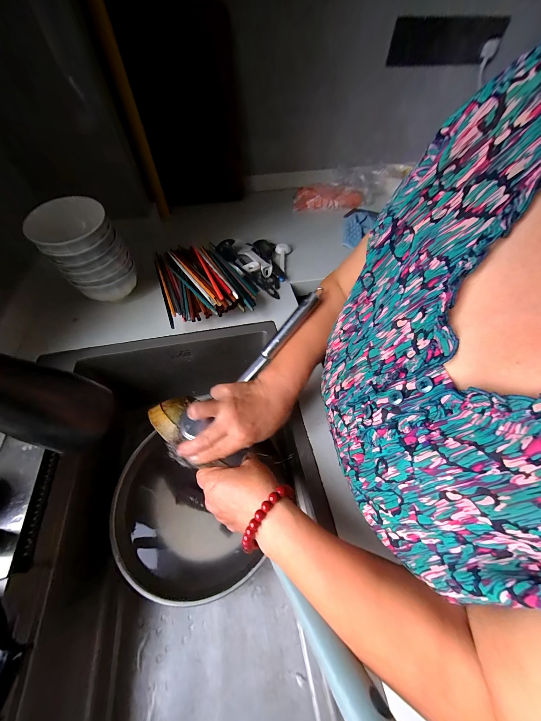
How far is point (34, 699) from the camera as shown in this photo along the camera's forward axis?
36.1cm

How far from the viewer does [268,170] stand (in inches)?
54.72

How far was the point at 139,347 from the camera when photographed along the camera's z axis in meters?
0.489

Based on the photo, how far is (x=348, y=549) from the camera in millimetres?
221

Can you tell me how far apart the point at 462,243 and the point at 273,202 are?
36.84 inches

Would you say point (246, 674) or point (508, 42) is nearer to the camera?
point (246, 674)

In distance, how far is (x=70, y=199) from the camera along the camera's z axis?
45.4 cm

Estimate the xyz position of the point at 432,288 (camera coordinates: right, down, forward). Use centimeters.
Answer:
(11.8, -5.2, 18.3)

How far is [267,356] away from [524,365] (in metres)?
0.246

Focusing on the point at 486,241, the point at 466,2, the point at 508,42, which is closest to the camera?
the point at 486,241

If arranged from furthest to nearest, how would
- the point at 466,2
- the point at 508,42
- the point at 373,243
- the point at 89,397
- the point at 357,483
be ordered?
1. the point at 508,42
2. the point at 466,2
3. the point at 373,243
4. the point at 357,483
5. the point at 89,397

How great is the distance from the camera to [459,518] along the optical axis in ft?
0.503

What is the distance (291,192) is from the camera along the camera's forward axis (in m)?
0.934

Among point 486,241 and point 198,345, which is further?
point 198,345

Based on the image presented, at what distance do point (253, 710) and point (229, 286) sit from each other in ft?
2.178

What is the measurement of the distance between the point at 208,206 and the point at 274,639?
113.8 cm

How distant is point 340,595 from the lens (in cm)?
19.8

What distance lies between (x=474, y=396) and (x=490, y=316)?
0.166 ft

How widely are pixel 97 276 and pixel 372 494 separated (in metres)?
0.564

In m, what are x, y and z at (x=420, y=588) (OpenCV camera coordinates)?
(0.118, 0.180, 0.198)

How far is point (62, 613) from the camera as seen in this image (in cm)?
39.6

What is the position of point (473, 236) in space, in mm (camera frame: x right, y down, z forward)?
(132, -80, 163)

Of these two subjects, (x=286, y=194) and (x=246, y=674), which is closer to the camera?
(x=246, y=674)
